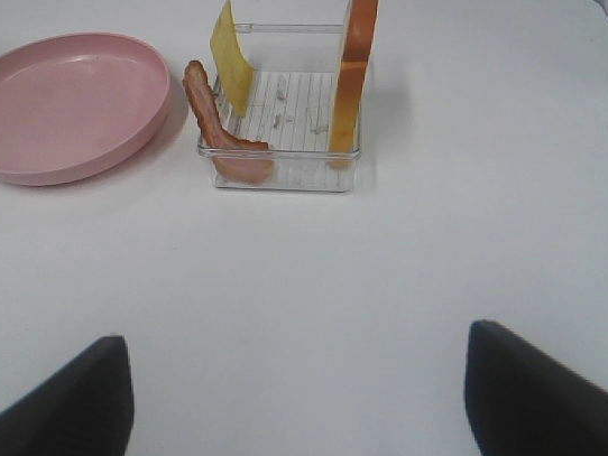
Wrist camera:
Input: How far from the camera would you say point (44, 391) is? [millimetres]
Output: Approximately 92 millimetres
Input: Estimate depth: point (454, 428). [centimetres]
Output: Approximately 34.9 centimetres
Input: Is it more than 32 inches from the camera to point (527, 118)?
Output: No
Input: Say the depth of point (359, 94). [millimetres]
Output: Approximately 432 millimetres
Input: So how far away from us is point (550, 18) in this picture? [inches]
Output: Approximately 25.3 inches
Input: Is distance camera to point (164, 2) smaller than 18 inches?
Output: No
